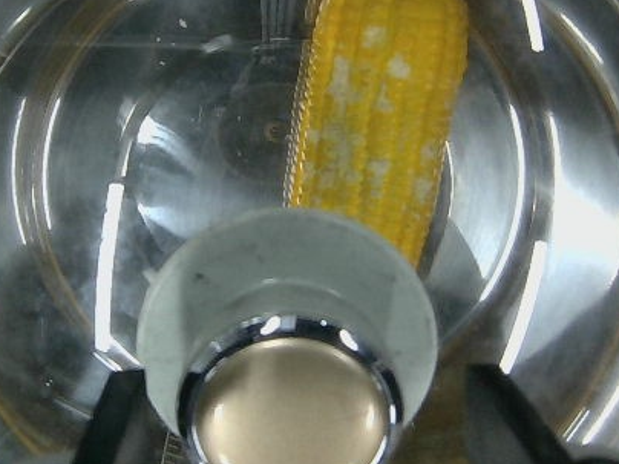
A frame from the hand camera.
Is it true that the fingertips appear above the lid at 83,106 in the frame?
No
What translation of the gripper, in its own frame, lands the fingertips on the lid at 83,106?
Left: 74 millimeters, up: 62 millimeters and forward: 106 millimeters
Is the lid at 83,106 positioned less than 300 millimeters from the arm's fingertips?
Yes
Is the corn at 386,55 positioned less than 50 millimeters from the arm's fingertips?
No
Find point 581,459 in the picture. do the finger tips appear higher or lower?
Higher
